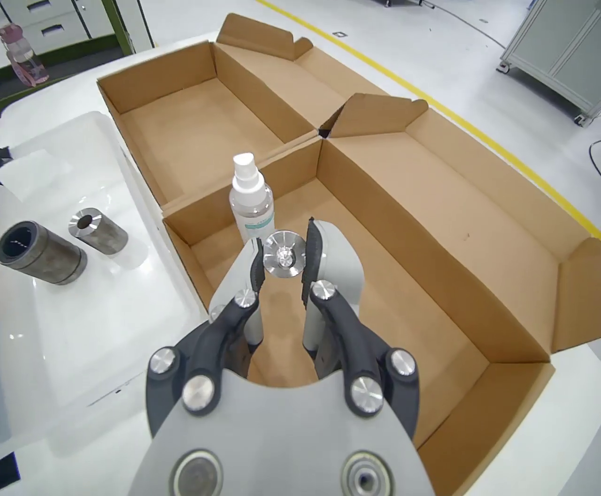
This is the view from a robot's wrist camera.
Prompt: How far away does the white spray bottle @ <251, 199> sit from the point where this was shot?
Response: 18.7 centimeters

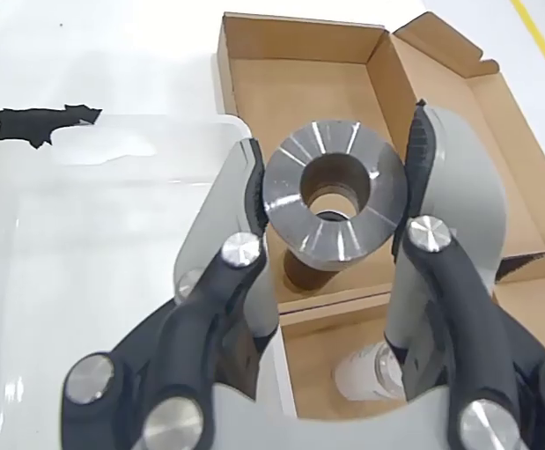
Prompt: How far away does pixel <167, 408> sit from the point where this was shot?
Response: 6.8 centimeters

